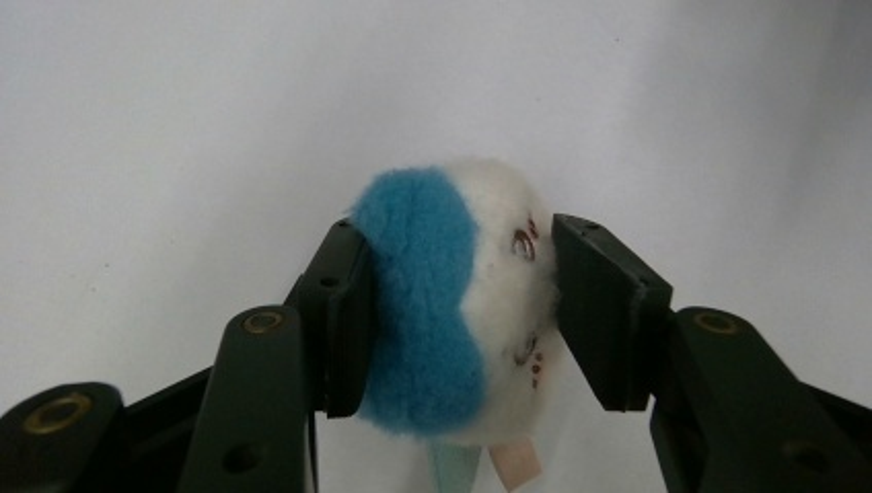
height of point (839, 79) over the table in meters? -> around 0.000 meters
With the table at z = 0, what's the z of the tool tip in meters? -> around 0.030 meters
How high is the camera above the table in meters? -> around 0.141 meters
